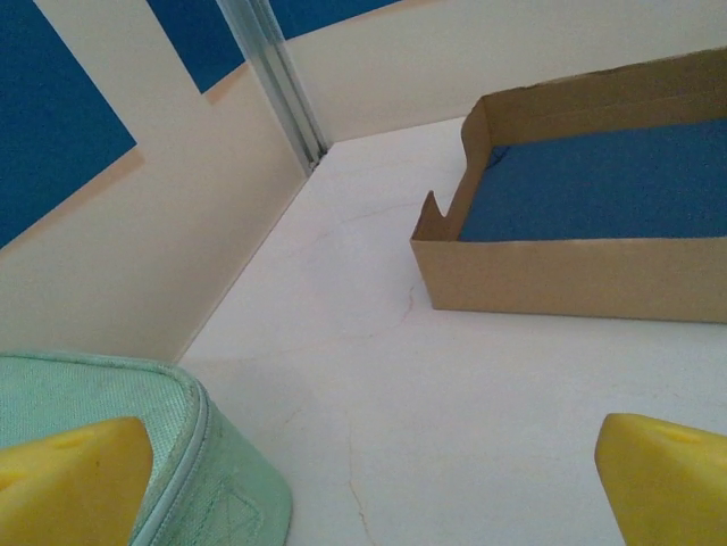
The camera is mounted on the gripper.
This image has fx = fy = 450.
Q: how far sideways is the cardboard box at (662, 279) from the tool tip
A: right 14.1cm
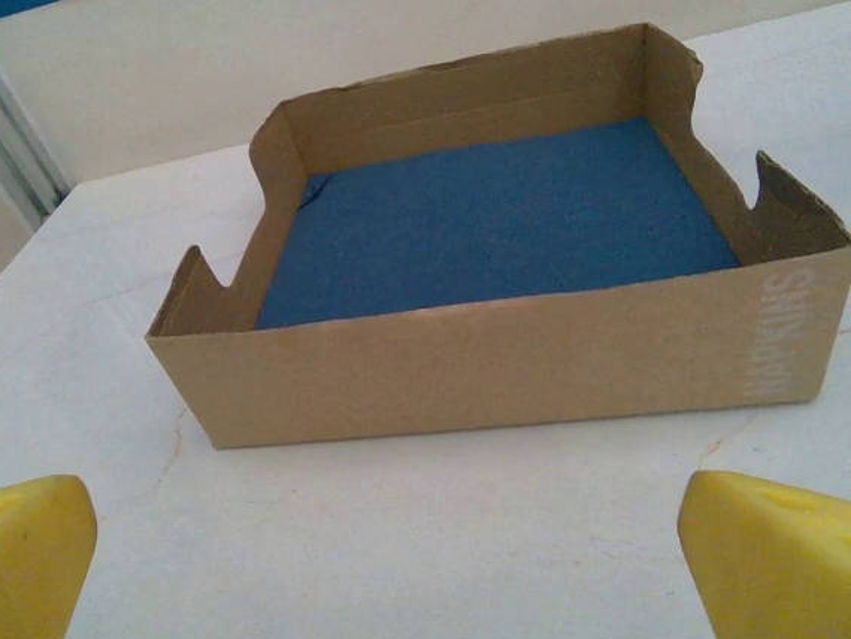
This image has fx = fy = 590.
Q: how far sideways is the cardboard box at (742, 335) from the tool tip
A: right 10.1cm
